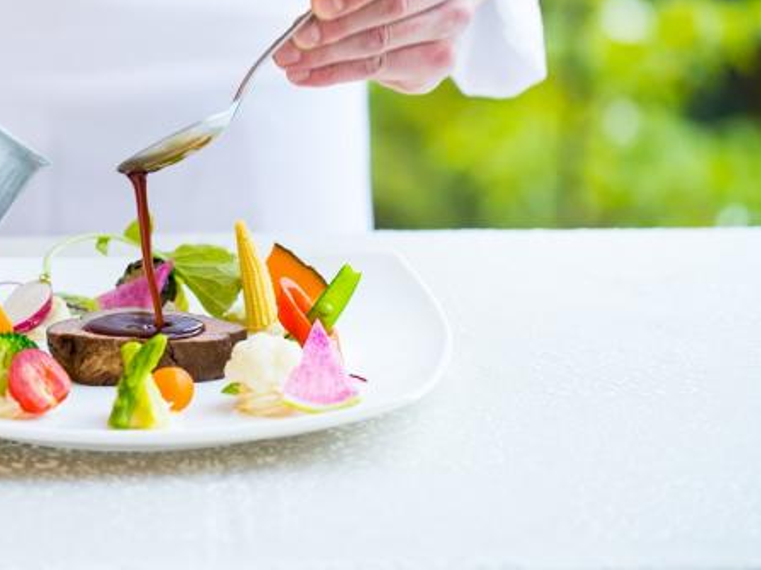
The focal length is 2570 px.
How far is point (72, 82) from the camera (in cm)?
153.5
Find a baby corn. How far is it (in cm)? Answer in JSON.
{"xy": [254, 283], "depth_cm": 119.3}
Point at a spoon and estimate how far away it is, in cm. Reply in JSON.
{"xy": [223, 118], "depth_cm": 119.4}
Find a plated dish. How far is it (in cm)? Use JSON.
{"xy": [135, 363], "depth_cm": 105.6}
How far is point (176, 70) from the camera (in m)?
1.54
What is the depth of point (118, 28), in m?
1.54
